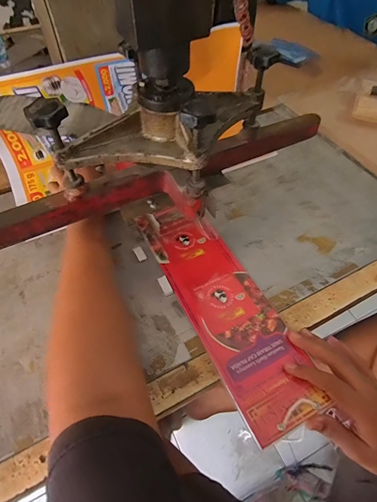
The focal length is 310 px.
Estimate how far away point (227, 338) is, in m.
0.413
